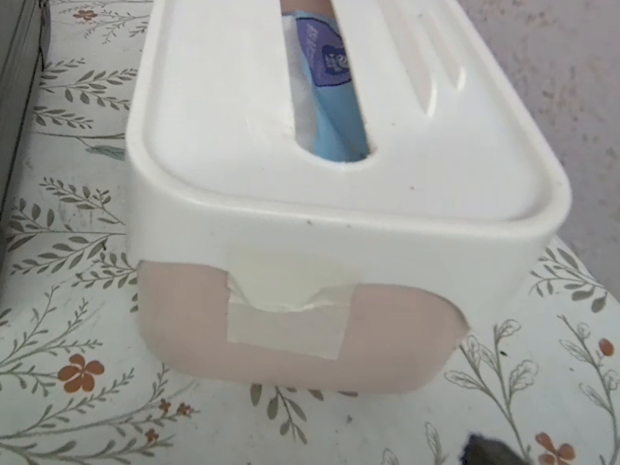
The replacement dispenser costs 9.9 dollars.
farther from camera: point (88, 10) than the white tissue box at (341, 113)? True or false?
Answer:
true
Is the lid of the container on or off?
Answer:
The lid is on the container.
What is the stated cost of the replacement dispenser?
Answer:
The replacement dispenser costs 9.9 dollars.
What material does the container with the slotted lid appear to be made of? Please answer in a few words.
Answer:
Smooth, rigid plastic
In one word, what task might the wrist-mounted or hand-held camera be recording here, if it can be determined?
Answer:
Unclear
